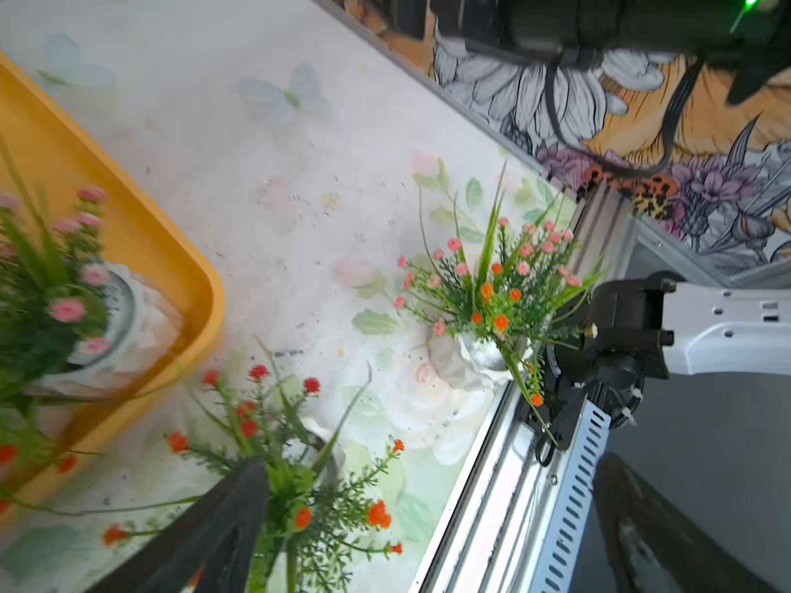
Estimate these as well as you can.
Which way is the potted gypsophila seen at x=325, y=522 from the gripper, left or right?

left

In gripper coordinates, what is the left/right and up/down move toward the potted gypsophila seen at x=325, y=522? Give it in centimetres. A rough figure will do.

left by 6 centimetres; down by 10 centimetres

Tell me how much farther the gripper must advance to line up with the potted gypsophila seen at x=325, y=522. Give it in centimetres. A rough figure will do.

5 centimetres

